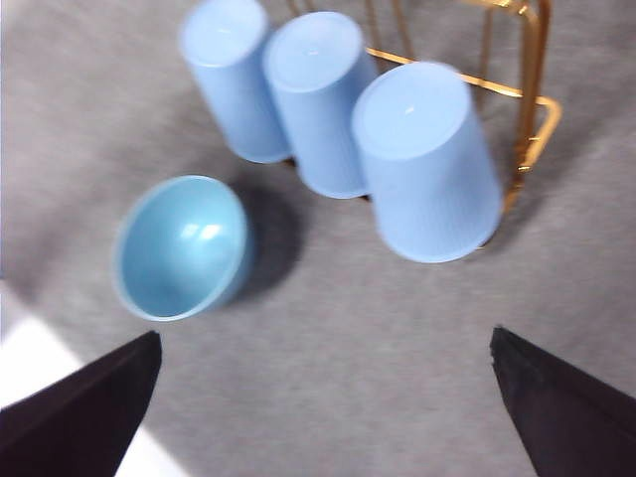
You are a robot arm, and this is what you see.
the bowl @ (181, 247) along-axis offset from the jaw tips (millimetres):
273
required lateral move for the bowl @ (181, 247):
left
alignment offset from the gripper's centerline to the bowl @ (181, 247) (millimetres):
132 left, then 85 down
